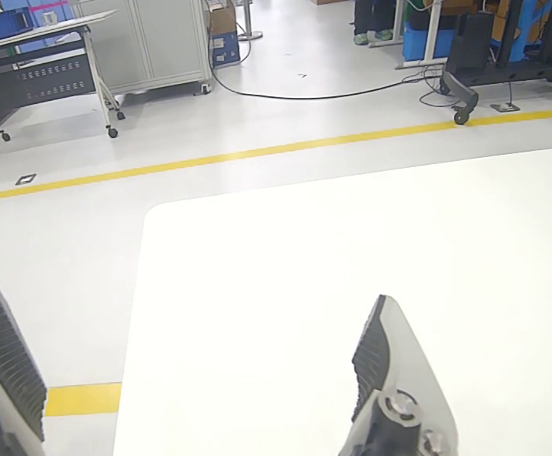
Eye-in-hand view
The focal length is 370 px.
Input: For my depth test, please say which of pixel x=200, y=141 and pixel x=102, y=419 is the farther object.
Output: pixel x=200, y=141
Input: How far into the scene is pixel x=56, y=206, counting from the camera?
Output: ~1.93 m
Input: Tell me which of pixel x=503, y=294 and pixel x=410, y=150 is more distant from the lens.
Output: pixel x=410, y=150
